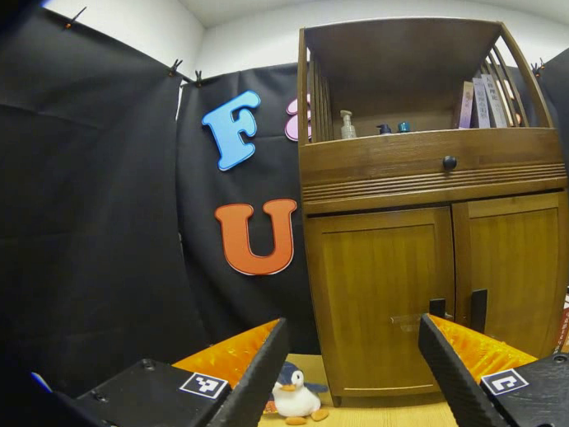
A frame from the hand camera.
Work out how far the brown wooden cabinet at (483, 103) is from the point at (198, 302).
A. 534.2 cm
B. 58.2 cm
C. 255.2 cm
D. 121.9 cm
D. 121.9 cm
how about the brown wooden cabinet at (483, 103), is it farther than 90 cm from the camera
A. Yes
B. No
B. No
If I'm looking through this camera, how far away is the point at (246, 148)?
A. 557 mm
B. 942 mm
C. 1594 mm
B. 942 mm
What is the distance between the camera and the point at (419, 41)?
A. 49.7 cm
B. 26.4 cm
A. 49.7 cm
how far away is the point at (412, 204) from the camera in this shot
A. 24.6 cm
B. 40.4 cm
B. 40.4 cm
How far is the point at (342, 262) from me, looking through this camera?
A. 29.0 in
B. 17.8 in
B. 17.8 in
